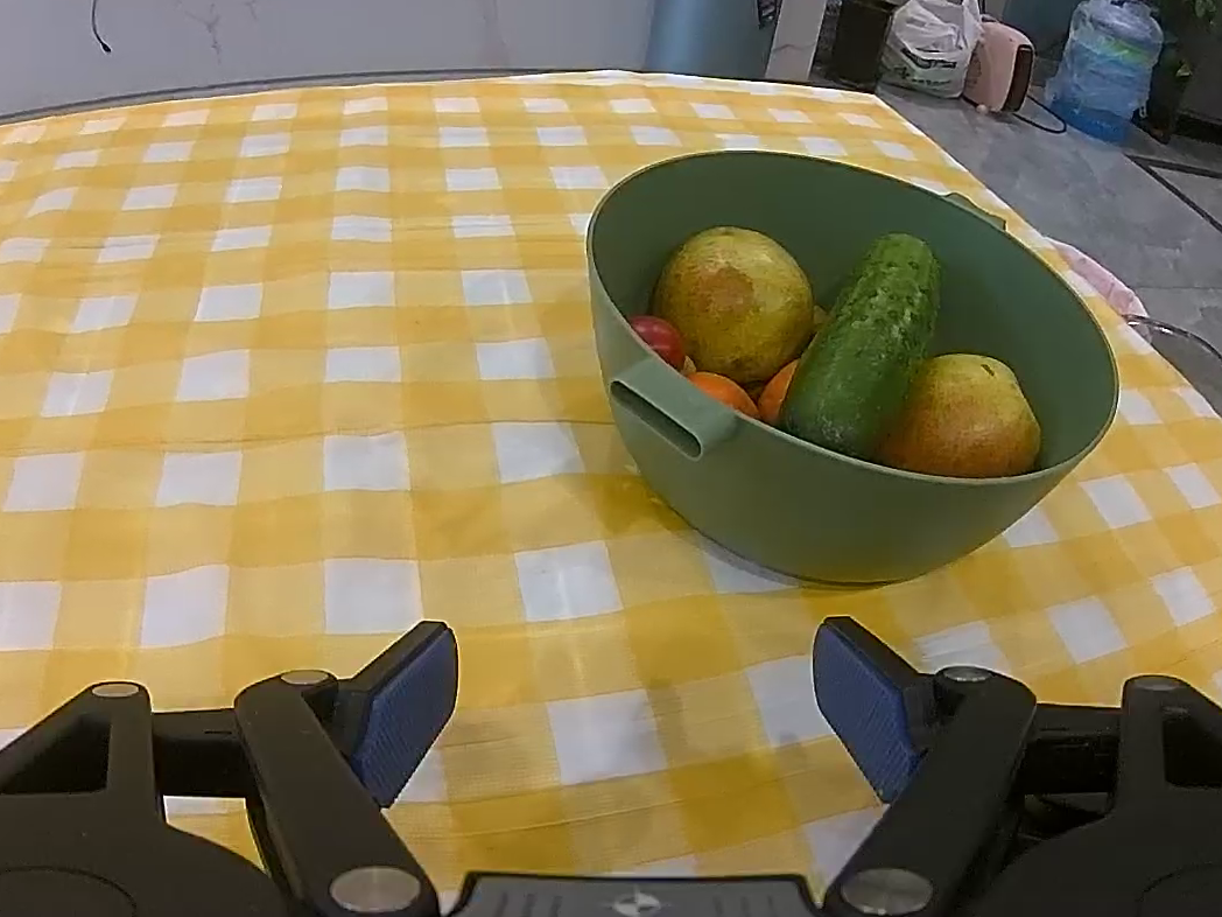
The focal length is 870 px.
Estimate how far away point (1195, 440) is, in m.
0.38
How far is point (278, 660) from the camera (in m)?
0.23
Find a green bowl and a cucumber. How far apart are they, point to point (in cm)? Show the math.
Green bowl: at (795, 506), depth ≈ 23.4 cm
Cucumber: at (854, 375), depth ≈ 25.4 cm
Gap across the image ≈ 4.3 cm
Depth gap = 25.4 - 23.4 = 2.0 cm
Distance = sqrt(gap across the image^2 + depth gap^2) = sqrt(4.3^2 + 2.0^2) = 4.7 cm
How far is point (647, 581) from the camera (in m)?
0.28
